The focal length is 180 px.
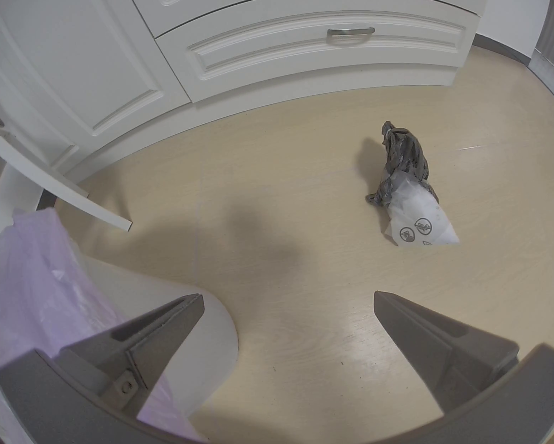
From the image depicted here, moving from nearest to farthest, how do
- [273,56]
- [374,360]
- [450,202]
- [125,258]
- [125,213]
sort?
[374,360]
[450,202]
[273,56]
[125,258]
[125,213]

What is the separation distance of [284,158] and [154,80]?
36.3 cm

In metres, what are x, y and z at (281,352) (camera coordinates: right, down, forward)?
(0.005, 0.199, 0.252)

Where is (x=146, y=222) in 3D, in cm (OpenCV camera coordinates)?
(-31.4, 0.7, 38.9)

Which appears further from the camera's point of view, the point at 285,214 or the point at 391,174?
the point at 285,214

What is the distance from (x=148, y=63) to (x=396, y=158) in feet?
1.700

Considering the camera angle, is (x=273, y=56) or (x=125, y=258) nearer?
(x=273, y=56)

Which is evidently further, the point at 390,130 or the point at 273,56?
the point at 273,56

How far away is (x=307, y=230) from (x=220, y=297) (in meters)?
0.188

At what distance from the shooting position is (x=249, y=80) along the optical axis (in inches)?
13.93

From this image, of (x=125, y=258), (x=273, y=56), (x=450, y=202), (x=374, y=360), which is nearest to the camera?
(x=374, y=360)

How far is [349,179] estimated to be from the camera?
324mm

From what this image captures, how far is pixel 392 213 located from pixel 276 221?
7.57 inches

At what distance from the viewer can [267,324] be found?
0.271 metres

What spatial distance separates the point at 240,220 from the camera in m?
0.341

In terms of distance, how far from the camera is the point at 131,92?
313mm

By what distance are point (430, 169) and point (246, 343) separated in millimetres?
467

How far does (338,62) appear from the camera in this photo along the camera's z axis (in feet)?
1.056

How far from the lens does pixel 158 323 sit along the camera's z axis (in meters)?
0.060

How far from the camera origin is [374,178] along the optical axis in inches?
12.39

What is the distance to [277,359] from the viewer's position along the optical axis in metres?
0.248

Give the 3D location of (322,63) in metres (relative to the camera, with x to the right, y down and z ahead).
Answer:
(0.103, -0.361, 0.326)

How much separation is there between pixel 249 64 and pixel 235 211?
325mm
